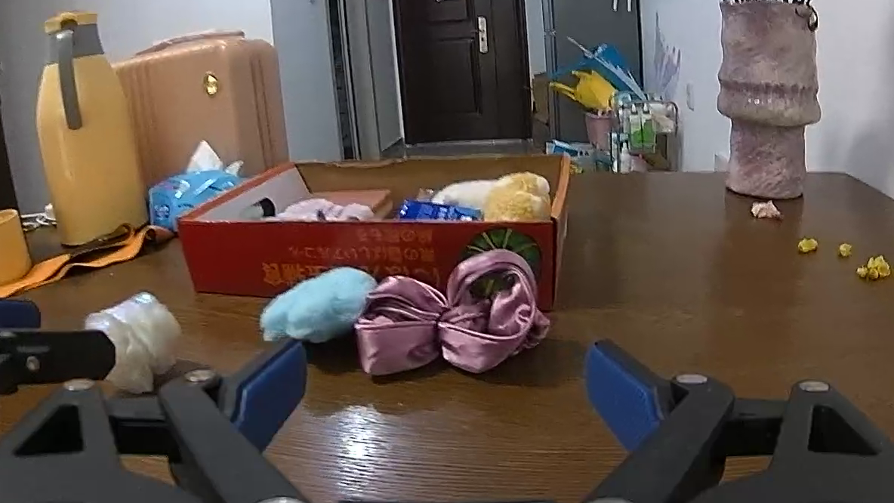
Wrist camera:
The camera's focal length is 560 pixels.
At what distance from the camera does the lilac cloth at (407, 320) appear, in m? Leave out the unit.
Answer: 0.344
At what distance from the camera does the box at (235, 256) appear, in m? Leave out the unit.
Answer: 0.451
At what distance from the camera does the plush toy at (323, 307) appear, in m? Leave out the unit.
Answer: 0.349
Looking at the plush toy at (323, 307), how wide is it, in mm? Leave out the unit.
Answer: 43
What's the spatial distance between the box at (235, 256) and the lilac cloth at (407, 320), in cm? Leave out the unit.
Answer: 19.1
